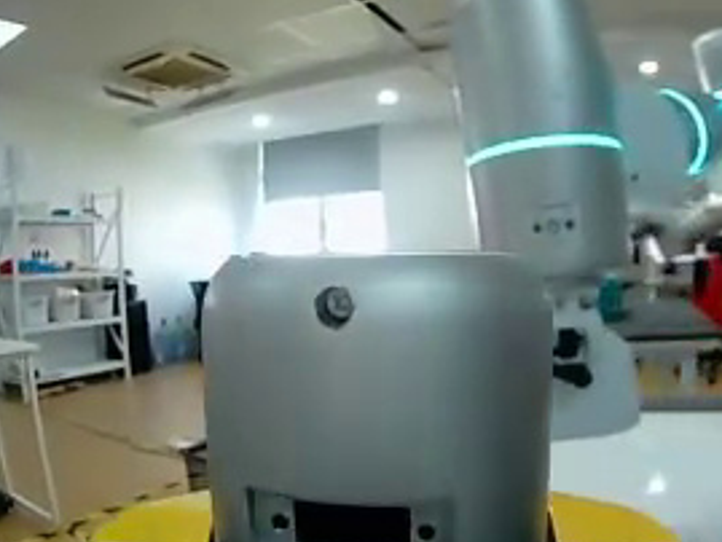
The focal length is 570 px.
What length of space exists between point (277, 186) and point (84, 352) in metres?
2.573

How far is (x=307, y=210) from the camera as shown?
5708 millimetres

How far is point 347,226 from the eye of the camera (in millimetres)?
5542

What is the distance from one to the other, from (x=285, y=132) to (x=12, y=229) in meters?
2.946

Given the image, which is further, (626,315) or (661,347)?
(626,315)

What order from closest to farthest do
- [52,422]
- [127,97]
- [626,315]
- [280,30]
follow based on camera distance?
[626,315], [52,422], [280,30], [127,97]

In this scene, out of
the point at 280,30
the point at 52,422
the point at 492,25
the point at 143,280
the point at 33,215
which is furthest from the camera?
the point at 143,280

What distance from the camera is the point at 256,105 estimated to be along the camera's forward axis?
4992 millimetres

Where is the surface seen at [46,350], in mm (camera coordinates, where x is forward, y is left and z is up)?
(4314, 2693, -691)

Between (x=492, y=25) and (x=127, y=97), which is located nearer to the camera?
(x=492, y=25)

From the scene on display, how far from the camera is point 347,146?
5.553 metres

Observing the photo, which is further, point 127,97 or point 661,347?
point 127,97

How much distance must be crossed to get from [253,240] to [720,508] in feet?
18.995

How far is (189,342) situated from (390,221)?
2407 mm

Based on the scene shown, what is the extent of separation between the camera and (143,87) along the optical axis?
4.532m

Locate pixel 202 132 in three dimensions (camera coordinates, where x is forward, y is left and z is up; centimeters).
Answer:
(559.9, 164.6, 141.3)

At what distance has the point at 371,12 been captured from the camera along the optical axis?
11.317 ft

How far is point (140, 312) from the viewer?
5122 millimetres

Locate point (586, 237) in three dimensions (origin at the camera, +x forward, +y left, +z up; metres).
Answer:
(0.294, -0.123, 0.018)

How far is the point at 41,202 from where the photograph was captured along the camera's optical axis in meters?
4.350

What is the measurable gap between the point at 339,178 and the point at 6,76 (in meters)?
3.297

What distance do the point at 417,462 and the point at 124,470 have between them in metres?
2.930

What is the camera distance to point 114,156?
5066 mm
